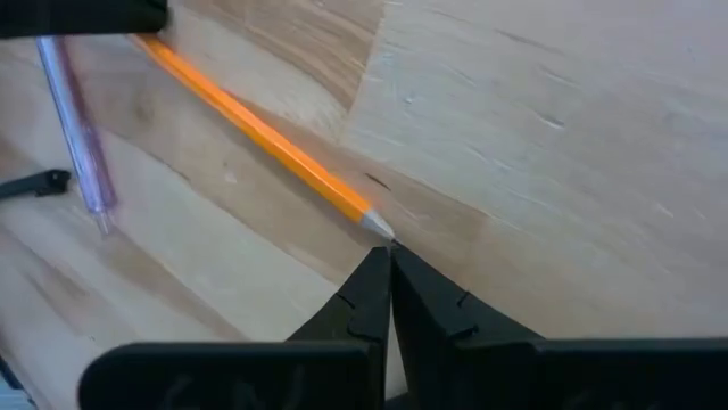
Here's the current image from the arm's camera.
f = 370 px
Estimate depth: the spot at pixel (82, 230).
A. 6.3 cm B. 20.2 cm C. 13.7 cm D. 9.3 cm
B

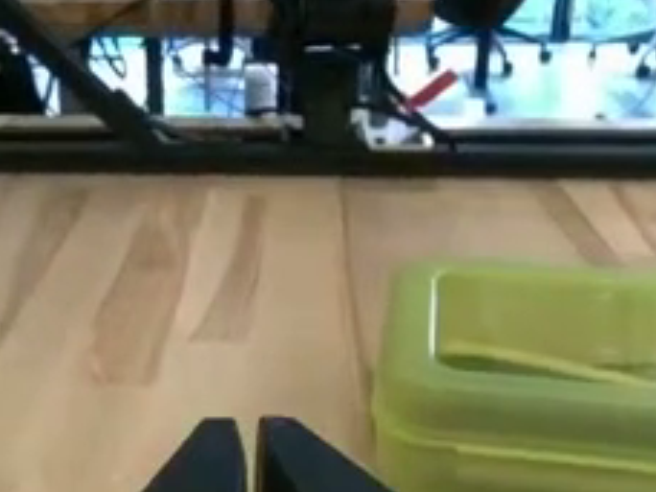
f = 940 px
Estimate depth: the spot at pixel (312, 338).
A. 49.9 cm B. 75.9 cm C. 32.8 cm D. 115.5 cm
A

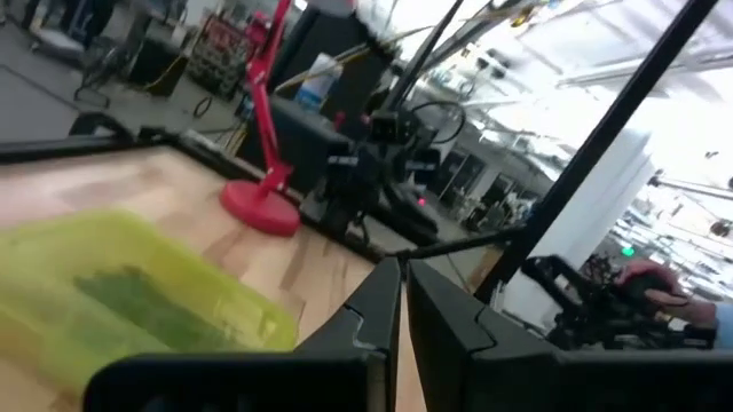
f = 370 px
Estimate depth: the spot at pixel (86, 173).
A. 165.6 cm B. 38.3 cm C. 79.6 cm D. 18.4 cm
B

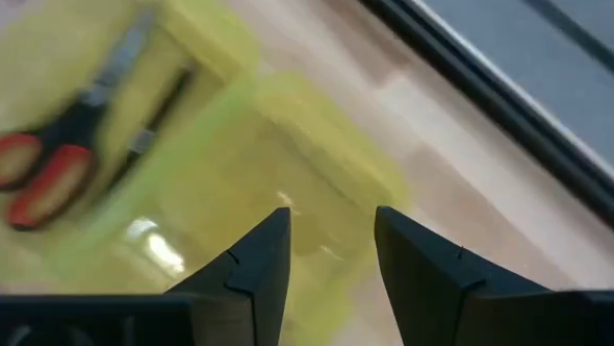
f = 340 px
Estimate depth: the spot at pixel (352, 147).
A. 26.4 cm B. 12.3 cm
A

